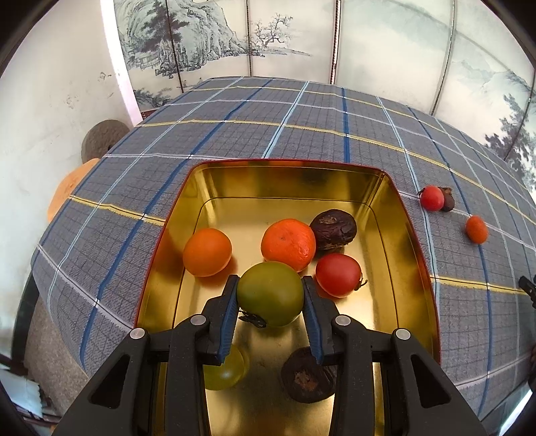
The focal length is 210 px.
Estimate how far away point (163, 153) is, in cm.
26.7
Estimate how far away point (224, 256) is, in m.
0.14
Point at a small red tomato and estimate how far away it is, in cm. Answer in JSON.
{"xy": [339, 276], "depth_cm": 12.9}
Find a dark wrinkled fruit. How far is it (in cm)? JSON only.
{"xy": [334, 227], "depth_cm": 15.0}
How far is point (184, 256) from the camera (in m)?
0.14
